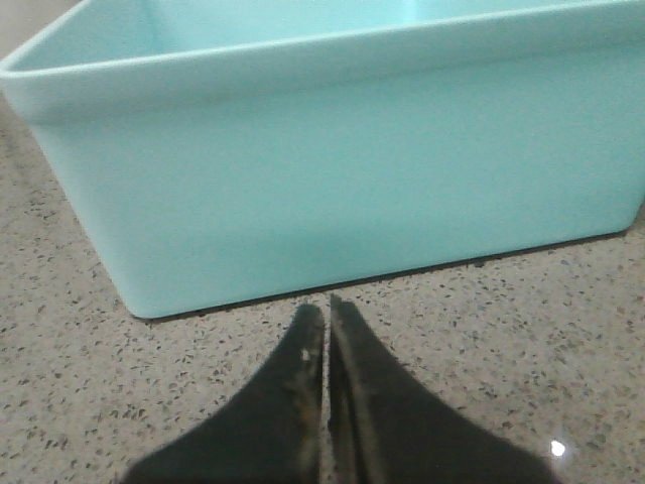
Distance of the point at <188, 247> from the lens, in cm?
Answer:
17.1 centimeters or so.
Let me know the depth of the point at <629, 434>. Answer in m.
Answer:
It's roughly 0.143 meters from the lens.
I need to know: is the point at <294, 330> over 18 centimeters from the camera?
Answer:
No.
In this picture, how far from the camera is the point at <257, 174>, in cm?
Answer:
That's 15.9 centimeters.
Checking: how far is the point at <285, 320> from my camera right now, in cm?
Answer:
I'd estimate 19.0 centimeters.
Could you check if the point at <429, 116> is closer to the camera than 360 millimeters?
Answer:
Yes.
